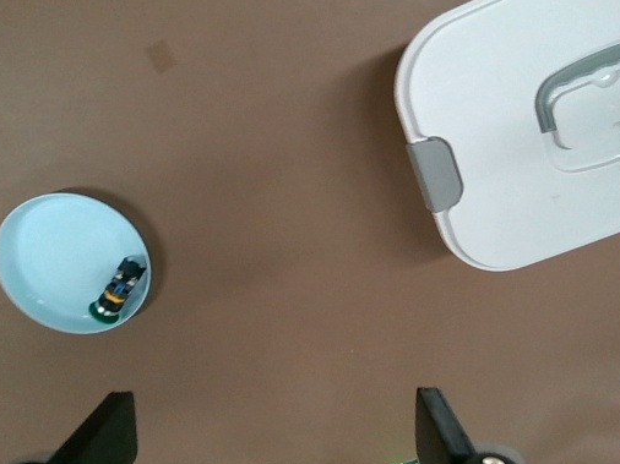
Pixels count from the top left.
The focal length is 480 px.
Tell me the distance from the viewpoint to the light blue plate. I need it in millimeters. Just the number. 581
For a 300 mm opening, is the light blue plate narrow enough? Yep.
